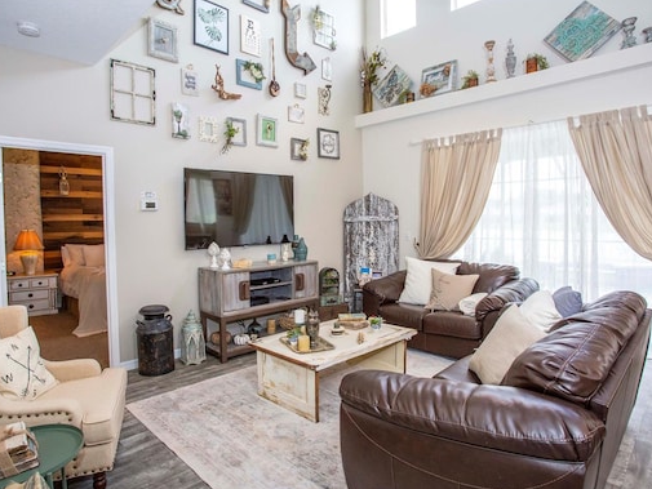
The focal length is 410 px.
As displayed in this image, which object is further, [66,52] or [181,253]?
[181,253]

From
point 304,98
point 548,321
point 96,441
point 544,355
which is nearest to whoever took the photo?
point 544,355

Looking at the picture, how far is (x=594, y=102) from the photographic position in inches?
162

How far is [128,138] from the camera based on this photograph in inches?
148

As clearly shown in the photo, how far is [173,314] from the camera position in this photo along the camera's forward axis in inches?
162

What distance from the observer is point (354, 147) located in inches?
238

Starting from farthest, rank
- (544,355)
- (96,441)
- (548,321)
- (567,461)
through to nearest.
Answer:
(548,321) → (96,441) → (544,355) → (567,461)

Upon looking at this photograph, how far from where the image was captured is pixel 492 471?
136cm

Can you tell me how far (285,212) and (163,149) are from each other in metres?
1.60

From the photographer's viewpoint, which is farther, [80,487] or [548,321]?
[548,321]

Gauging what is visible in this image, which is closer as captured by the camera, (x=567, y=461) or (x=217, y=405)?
(x=567, y=461)

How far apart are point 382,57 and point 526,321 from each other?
482 cm

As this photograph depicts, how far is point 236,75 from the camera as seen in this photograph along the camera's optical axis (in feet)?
14.8

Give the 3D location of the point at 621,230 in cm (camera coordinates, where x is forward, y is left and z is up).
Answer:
(393, -280, 14)

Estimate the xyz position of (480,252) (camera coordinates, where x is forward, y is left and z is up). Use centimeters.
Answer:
(501, -188, -9)

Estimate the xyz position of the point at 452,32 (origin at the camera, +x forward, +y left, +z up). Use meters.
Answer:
(5.18, -1.60, 2.68)

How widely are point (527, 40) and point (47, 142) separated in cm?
496

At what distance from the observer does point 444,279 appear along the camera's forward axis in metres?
4.45

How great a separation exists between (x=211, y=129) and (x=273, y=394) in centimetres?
279

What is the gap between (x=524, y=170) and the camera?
4569 mm

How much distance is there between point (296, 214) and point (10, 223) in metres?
4.28

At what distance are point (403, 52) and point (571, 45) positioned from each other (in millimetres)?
2116

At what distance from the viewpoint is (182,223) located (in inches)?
163
